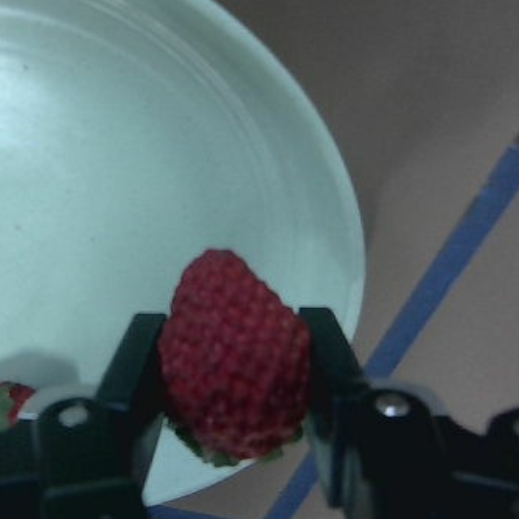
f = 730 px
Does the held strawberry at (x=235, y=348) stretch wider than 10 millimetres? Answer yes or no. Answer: yes
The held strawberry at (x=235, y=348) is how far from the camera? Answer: 12.2 centimetres
